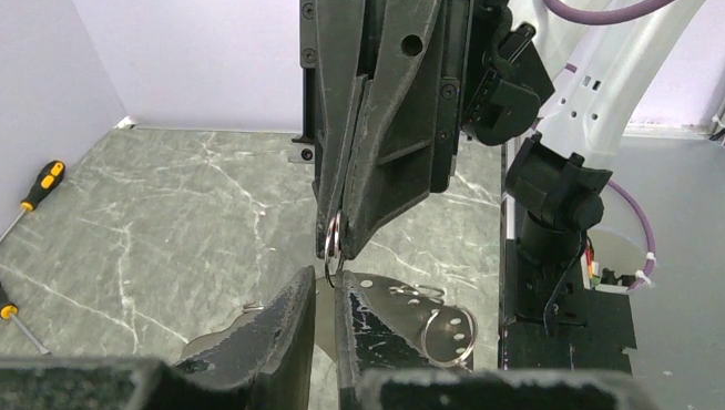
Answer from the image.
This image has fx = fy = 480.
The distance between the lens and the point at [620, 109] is 0.419 m.
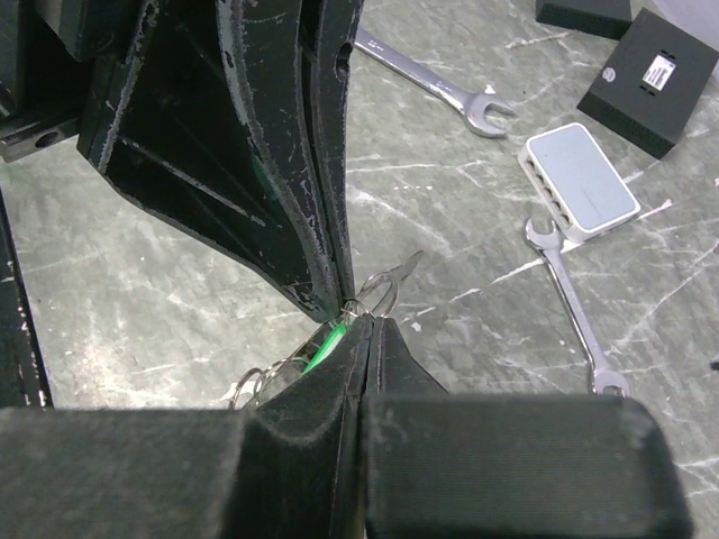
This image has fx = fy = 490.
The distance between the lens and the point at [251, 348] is 0.367 m.
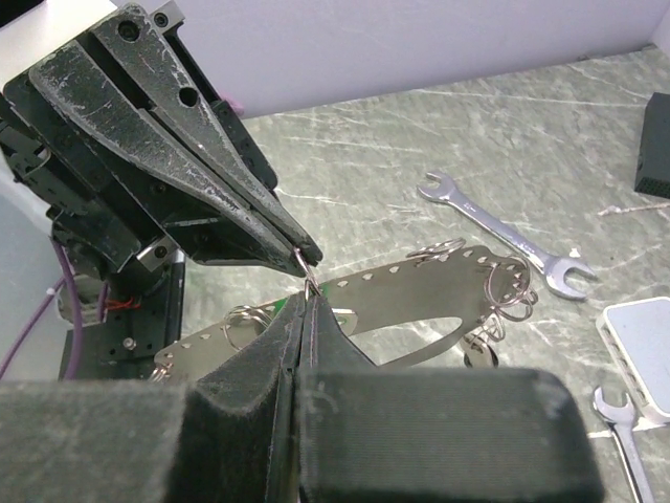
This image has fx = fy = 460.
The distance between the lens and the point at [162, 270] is 0.504 m.
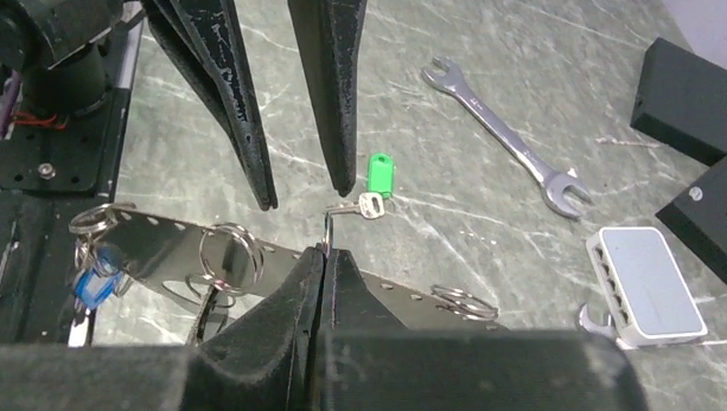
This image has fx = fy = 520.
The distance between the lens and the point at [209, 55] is 0.128 m.
